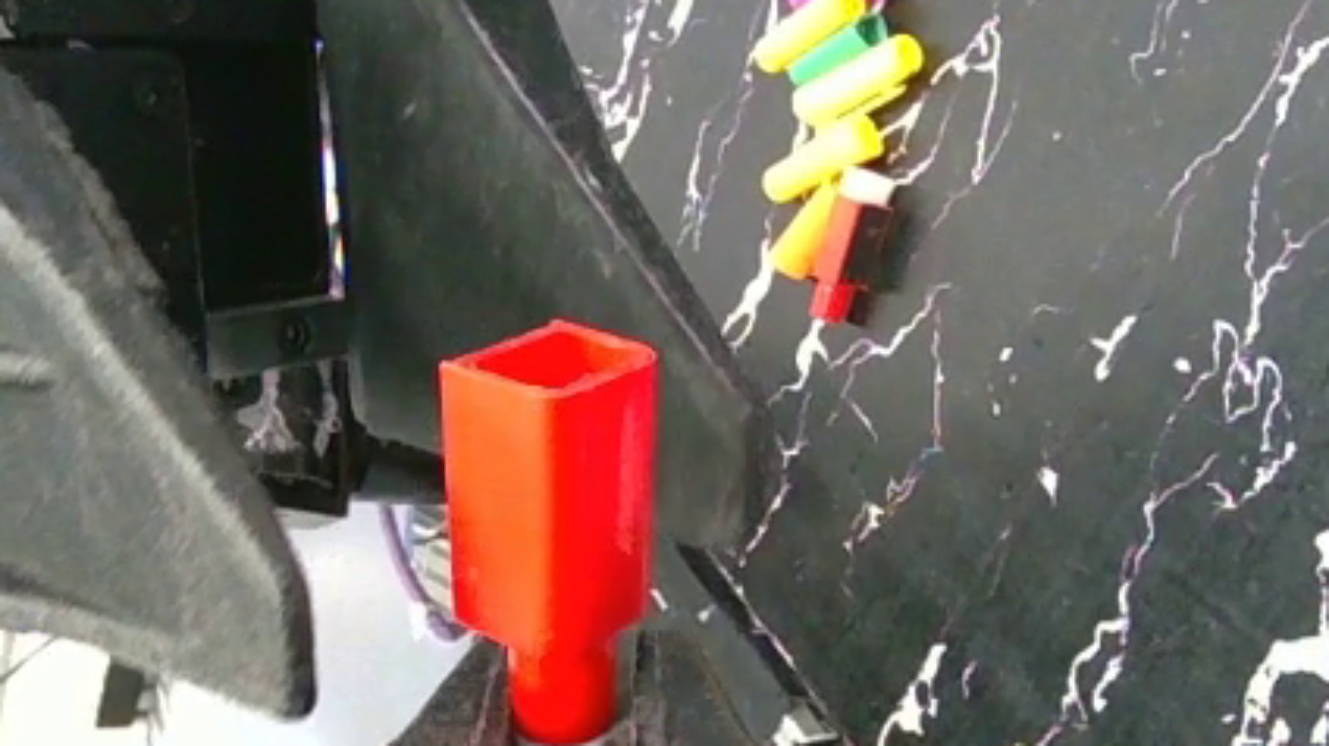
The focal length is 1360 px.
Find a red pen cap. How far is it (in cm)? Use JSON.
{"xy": [556, 393], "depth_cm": 9.9}
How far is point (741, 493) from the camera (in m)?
0.14
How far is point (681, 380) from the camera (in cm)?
14.2
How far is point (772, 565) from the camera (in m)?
0.41
